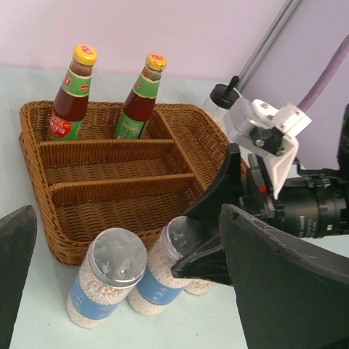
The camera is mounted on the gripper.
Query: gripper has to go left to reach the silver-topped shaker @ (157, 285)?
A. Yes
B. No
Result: B
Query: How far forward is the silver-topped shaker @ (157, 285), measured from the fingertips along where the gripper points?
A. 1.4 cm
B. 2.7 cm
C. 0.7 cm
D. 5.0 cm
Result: D
